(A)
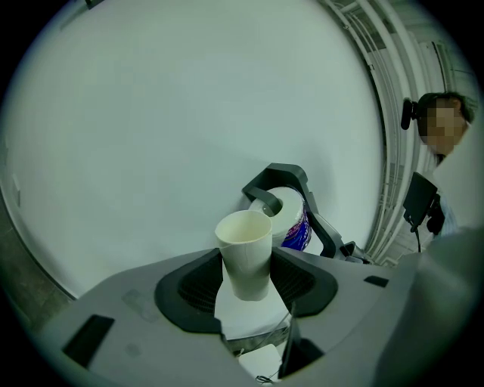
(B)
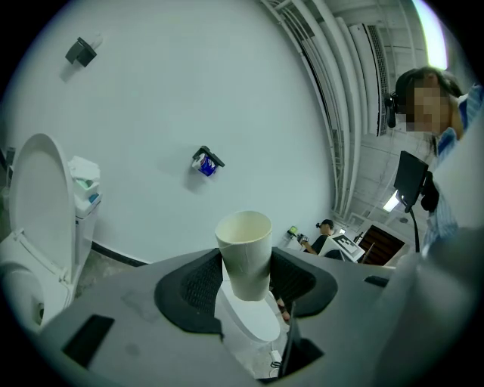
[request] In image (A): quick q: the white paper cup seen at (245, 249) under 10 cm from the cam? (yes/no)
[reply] yes
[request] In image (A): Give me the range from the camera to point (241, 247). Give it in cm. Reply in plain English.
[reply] Seen from the camera, point (241, 247) lies at a depth of 6.7 cm.
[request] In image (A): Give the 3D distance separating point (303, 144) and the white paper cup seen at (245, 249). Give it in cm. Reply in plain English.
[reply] The real-world distance between point (303, 144) and the white paper cup seen at (245, 249) is approximately 32.6 cm.
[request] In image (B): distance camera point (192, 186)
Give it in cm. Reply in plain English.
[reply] Point (192, 186) is at a depth of 72.5 cm.
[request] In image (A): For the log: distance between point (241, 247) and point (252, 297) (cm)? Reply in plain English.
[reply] The distance separating point (241, 247) and point (252, 297) is roughly 7.0 cm.
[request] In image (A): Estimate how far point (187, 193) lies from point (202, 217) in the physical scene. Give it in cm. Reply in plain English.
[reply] Point (187, 193) lies at a distance from point (202, 217) of about 6.0 cm.
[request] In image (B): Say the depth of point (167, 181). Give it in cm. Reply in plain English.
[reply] The estimated depth of point (167, 181) from the camera is 62.2 cm.
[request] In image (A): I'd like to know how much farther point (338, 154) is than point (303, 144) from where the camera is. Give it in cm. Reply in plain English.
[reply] Point (338, 154) sits deeper in the scene than point (303, 144), by 8.2 cm.
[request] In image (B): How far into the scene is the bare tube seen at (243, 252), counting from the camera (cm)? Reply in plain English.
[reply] As far as I can tell, the bare tube seen at (243, 252) is 7.1 cm from the camera.
